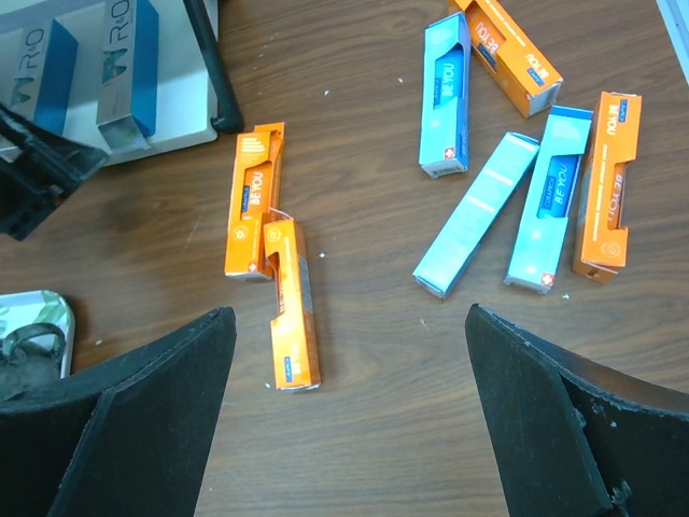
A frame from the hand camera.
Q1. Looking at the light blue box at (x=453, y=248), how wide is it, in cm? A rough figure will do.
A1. approximately 3 cm

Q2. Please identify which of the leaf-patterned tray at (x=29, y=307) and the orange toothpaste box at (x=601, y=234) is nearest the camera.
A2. the orange toothpaste box

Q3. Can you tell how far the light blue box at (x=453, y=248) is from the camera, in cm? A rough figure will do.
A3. approximately 37 cm

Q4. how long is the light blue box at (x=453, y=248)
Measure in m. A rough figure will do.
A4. approximately 0.16 m

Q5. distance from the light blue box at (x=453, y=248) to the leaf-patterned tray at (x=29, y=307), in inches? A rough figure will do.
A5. approximately 20 in

